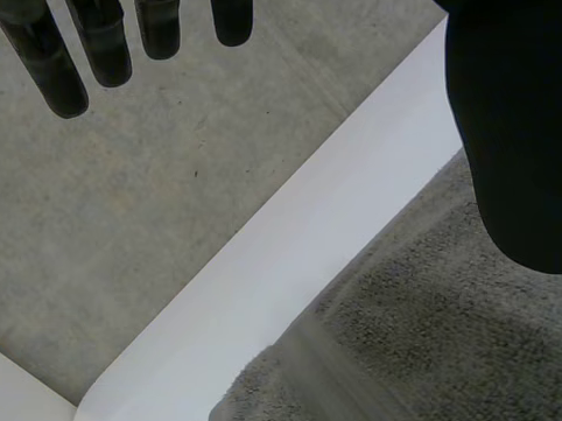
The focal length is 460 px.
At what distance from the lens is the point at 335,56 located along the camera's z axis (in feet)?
2.144

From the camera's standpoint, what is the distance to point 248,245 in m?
0.560

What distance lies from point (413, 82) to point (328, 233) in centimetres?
25.6

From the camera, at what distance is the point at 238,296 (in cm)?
45.8

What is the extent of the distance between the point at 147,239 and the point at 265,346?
335 mm

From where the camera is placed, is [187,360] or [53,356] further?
[53,356]

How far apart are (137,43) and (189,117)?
0.113 meters

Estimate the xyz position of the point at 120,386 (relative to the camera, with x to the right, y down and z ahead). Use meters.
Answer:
(-0.192, 0.211, 0.529)

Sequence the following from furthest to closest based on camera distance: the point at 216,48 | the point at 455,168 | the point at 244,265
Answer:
the point at 216,48 > the point at 244,265 > the point at 455,168

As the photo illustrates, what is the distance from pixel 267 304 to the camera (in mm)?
394

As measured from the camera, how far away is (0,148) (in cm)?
55.7

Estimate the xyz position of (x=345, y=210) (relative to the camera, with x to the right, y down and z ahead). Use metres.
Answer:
(0.058, 0.000, 0.425)

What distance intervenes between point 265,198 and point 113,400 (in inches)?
12.87

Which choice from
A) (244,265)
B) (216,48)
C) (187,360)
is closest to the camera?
(187,360)

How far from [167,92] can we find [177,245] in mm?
209

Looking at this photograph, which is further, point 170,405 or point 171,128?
point 171,128

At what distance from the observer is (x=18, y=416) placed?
1.685 feet

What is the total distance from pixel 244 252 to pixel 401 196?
243mm

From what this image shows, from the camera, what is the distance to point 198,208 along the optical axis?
2.088ft

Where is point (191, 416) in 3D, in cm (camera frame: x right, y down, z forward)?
(-6.9, 16.0, 34.6)

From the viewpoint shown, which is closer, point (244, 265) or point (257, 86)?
point (244, 265)

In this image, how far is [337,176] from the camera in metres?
0.513

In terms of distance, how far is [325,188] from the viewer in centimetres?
50.9
